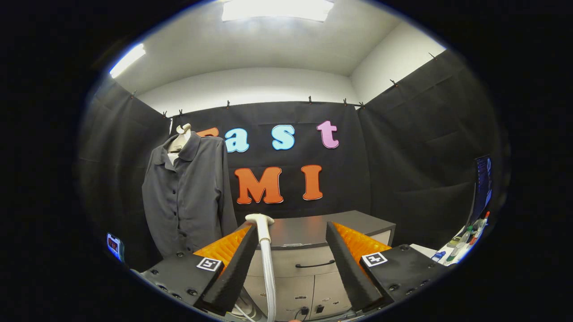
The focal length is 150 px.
Q1. what is distance of point 359,152 to the camera
(Unit: m) Just the number.
A1. 1.32

Q2. What distance separates the grey cabinet at 314,250 from the camera, in m? Just the number.
A2. 0.39

Q3. How far off is point 297,145 from whoever took this picture, in m? Just the number.
A3. 1.26

Q4. Range to point 278,262, in m? Just the number.
A4. 0.38

Q5. 0.2 m — is point 179,171 closer than that to the camera? (Y/N)
A5. N

Q6. Tell me the distance between the camera and point 267,103. (Unit: m) Just the number.
A6. 1.32

Q7. i need the depth for point 186,86
(Unit: m) Just the number.
A7. 1.61

Q8. Checking: how far is point 385,170 from my camera right now, in m? Just the number.
A8. 1.15

